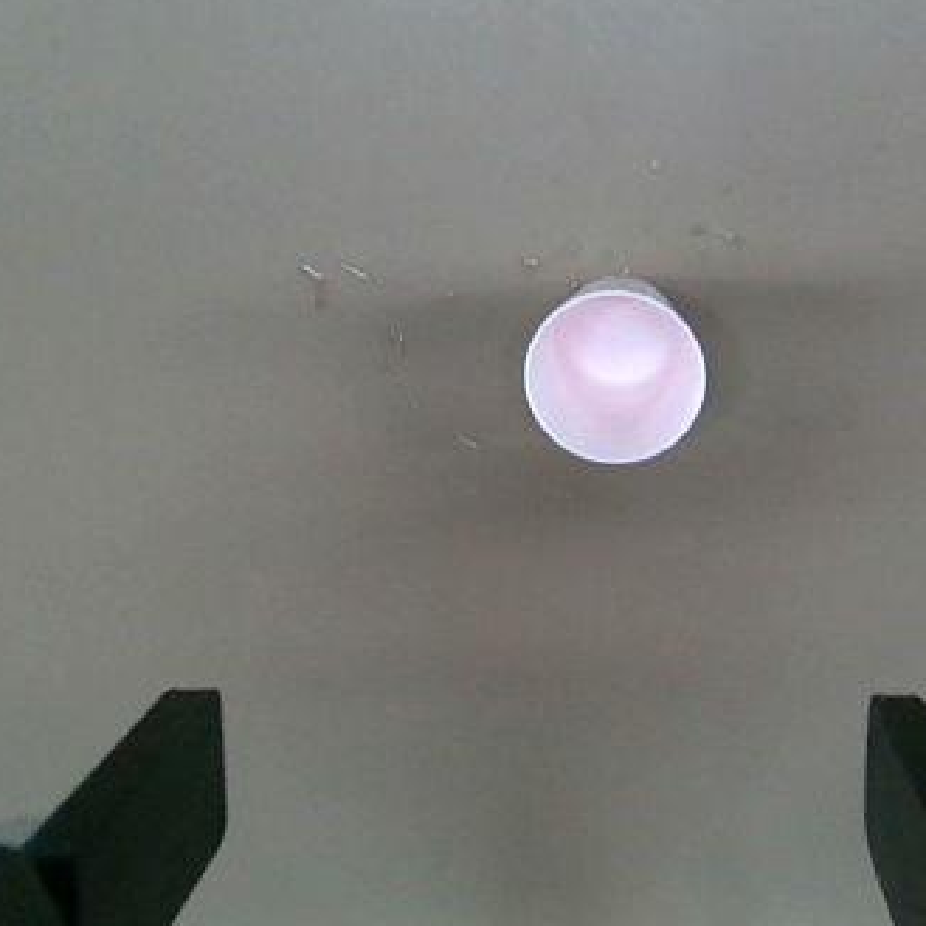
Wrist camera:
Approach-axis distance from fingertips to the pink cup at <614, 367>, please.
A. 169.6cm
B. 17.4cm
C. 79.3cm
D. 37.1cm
D
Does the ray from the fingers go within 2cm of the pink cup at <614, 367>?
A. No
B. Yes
B
